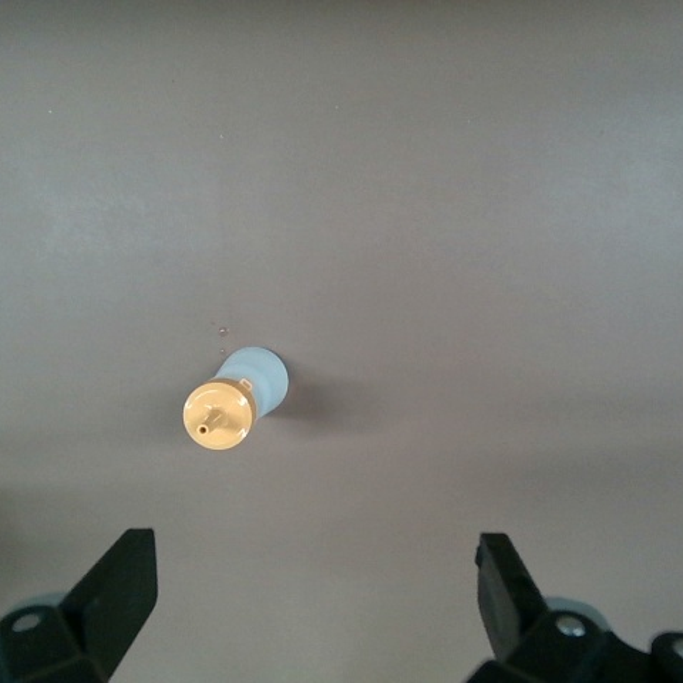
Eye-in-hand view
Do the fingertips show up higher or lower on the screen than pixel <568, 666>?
Higher
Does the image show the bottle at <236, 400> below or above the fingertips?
Above
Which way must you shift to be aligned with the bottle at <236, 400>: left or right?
Left
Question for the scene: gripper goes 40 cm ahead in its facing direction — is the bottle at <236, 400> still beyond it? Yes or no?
No
